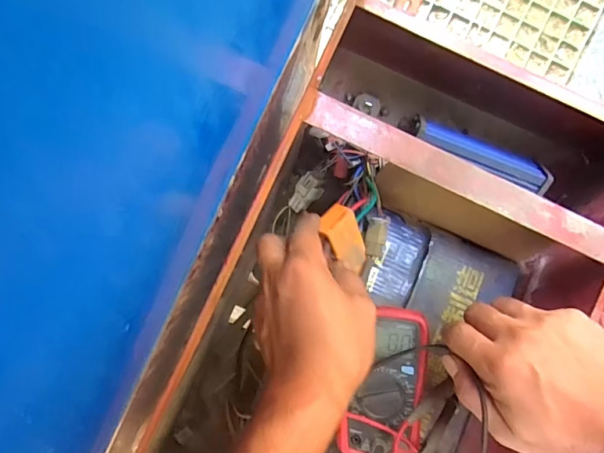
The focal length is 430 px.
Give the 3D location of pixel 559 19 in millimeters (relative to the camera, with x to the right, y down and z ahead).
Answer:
(516, -415, 853)

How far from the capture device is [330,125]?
0.315 m

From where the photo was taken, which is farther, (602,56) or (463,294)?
(602,56)

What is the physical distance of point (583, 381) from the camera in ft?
0.880

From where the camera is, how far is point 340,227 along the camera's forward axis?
0.366 meters

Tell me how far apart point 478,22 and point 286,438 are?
890 mm

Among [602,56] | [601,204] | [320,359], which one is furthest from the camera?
[602,56]

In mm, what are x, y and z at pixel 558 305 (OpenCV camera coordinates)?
(228, 70, 378)

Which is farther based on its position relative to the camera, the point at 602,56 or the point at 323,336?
the point at 602,56

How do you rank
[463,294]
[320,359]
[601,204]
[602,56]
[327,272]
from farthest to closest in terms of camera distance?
[602,56], [463,294], [601,204], [327,272], [320,359]

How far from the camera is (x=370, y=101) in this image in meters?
0.422

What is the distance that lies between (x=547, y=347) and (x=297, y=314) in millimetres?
167

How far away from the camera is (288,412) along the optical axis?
0.243 m

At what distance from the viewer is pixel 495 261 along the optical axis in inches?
16.96

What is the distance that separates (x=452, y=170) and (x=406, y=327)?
0.482 feet

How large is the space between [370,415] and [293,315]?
0.154 metres

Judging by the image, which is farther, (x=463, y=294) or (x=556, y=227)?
(x=463, y=294)

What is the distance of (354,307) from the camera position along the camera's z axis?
0.285 metres

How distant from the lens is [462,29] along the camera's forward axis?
86.1cm

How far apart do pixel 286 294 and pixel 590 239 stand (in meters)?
0.233

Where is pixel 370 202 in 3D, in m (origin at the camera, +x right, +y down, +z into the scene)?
(0.065, -0.022, 0.403)

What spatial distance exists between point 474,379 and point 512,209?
0.418 feet

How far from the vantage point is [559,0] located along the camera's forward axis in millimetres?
851
